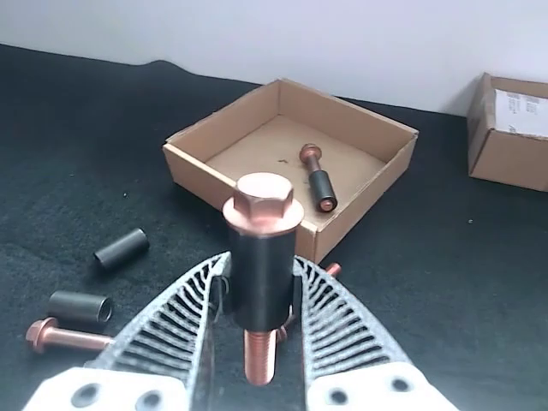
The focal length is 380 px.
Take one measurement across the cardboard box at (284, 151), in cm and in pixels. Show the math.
Real size: about 17.0 cm
Edge pixels: (215, 112), (374, 202)
Size in the image = sqrt((374 - 215)^2 + (202 - 112)^2) = 183 px
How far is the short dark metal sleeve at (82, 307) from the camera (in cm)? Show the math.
Real size: about 3.9 cm
Edge pixels: (48, 303), (111, 311)
Size in the image = sqrt((111 - 48)^2 + (311 - 303)^2) = 64 px
Distance from the camera = focal length * real size / size in the image = 380 * 3.9 / 64 = 23.2 cm
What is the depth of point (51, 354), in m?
0.232
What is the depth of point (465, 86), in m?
0.430
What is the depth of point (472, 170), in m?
0.356
